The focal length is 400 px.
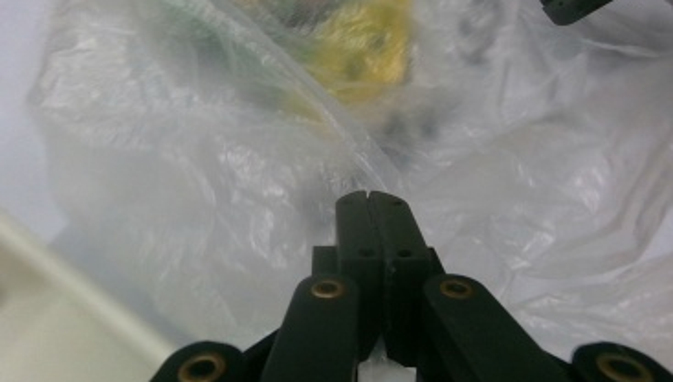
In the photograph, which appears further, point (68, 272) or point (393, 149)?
point (393, 149)

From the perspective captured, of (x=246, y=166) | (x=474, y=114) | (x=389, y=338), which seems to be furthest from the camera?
(x=474, y=114)

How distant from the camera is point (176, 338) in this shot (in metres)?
0.173

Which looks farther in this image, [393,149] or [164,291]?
[393,149]

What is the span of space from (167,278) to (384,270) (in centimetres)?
13.8

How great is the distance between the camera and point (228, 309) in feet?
0.597

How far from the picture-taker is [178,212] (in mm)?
200

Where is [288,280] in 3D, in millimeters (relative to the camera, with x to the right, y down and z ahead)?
(-23, 43, 192)

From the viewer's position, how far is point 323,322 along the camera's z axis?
63 mm

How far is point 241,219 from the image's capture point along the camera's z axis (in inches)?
7.97

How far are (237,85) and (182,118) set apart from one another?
37 millimetres

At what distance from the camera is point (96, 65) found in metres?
0.229

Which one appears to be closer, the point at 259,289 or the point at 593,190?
the point at 259,289

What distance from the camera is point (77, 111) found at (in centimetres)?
21.6

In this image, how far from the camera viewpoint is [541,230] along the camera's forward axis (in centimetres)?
23.3

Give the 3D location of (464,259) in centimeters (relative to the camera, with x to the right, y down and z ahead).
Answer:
(7.0, 3.8, 21.8)

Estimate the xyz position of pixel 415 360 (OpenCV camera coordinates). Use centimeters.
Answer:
(1.6, 3.5, 8.0)

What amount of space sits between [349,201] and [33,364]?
15.2 centimetres

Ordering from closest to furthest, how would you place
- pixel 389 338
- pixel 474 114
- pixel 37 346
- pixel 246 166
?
pixel 389 338
pixel 37 346
pixel 246 166
pixel 474 114

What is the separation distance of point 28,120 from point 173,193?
9.1 centimetres

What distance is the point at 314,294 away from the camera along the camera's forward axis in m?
0.071

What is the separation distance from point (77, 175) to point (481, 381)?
21.5 centimetres

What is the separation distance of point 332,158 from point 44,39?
0.622 feet
